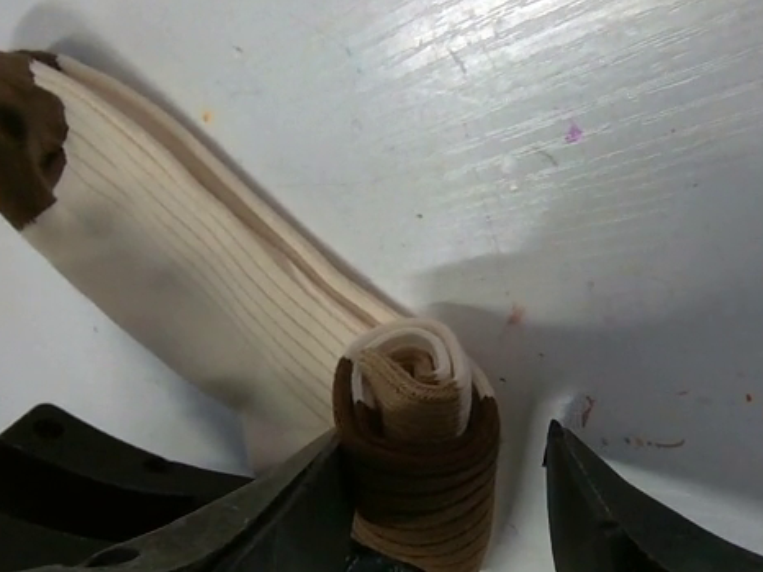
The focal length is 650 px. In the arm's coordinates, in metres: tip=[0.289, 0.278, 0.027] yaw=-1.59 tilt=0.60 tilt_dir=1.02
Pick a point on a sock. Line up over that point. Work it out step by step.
Sock: at (112, 190)
Where the gripper would land: (486, 407)
Offset right in the picture ≈ -0.112 m
Offset up in the picture ≈ 0.041 m
Picture right, in the arm's axes = (cos(yaw), sin(yaw)) = (cos(-1.59), sin(-1.59)) = (-0.019, -1.000)
Picture up, in the arm's axes = (-sin(yaw), cos(yaw)) = (1.000, -0.019)
Move = offset right * picture right + offset up * picture up = -0.112 * (-0.019, -1.000) + 0.041 * (1.000, -0.019) = (0.043, 0.111) m
Goal = tip + move = (0.289, 0.278) + (0.043, 0.111) = (0.332, 0.389) m
Distance to move = sqrt(0.043^2 + 0.111^2) = 0.119 m
Lined up before the move (within 0.02 m)? 0.119 >= 0.02, so no
